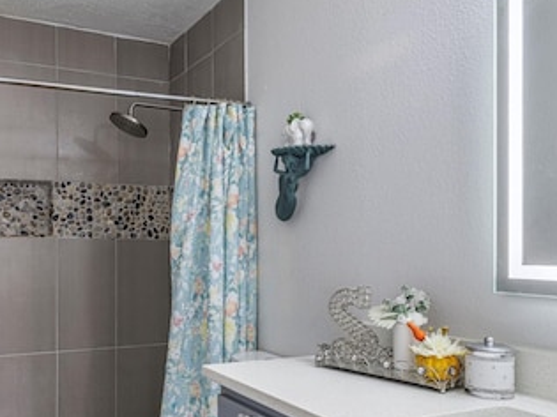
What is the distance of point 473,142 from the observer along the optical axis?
156 centimetres

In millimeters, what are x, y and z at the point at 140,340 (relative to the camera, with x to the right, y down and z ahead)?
(-783, 746, 3087)

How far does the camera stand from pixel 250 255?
2396mm

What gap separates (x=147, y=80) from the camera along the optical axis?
327cm

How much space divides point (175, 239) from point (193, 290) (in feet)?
0.77

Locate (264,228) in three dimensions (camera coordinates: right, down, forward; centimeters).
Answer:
(-7, 9, 240)

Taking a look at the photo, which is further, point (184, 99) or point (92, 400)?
point (92, 400)

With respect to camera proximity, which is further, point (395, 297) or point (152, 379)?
point (152, 379)

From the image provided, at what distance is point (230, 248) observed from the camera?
91.8 inches

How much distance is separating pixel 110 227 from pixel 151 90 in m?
0.83

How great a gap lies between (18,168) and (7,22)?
2.51ft

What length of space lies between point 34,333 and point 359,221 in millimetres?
1864

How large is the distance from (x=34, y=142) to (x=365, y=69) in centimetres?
181

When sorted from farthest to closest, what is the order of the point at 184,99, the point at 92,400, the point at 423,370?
the point at 92,400
the point at 184,99
the point at 423,370

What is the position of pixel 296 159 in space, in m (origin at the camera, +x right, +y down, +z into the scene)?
(0.05, -0.17, 2.10)

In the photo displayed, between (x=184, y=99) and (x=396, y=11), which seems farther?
(x=184, y=99)

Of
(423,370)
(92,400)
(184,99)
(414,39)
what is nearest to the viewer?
(423,370)

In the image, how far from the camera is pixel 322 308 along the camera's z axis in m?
2.05

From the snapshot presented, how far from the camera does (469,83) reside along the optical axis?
1580 millimetres

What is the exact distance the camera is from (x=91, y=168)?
3.01 metres

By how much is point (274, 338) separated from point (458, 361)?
3.21ft

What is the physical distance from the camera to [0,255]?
272 cm

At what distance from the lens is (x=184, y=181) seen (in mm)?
2418
